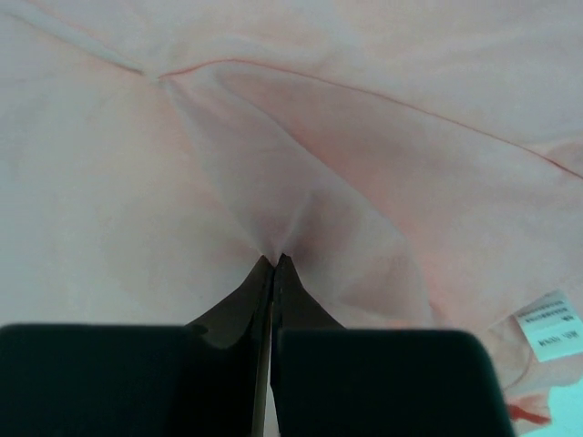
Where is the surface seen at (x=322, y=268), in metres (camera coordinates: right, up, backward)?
(0.013, -0.019, -0.157)

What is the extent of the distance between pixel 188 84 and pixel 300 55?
0.05 metres

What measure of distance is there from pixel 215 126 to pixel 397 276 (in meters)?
0.10

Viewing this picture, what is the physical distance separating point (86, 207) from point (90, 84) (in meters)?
0.06

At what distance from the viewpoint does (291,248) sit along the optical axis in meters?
0.16

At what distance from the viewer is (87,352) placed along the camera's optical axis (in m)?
0.03

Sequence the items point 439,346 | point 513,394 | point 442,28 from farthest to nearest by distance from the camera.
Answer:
point 513,394
point 442,28
point 439,346

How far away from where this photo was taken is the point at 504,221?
154mm

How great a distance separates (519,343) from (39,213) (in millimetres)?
239

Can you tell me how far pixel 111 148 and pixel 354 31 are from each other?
11.8cm

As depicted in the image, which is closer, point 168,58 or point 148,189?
point 168,58

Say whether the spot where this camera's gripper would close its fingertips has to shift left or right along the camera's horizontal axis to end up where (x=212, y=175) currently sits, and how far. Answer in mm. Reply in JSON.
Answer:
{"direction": "left", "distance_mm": 29}

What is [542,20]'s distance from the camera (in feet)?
0.46

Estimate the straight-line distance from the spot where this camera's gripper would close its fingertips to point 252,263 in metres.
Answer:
0.03

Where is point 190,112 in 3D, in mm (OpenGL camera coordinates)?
(-43, 47, -150)

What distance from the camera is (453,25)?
0.461ft

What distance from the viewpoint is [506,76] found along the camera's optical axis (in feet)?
0.47

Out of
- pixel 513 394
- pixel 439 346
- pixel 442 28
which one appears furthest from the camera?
pixel 513 394

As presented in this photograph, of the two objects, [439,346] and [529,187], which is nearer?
[439,346]

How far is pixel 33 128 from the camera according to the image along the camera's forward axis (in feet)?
0.53

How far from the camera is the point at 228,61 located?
141 millimetres

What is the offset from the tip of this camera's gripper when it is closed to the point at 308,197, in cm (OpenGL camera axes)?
(1.3, 2.8, -0.5)

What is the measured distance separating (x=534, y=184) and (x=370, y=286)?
0.267 ft

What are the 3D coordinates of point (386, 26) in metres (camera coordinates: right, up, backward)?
(0.038, 0.079, -0.141)

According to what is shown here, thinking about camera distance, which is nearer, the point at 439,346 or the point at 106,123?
the point at 439,346

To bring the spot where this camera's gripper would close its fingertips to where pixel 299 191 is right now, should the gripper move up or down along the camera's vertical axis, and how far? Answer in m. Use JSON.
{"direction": "up", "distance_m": 0.031}

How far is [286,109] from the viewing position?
5.86 inches
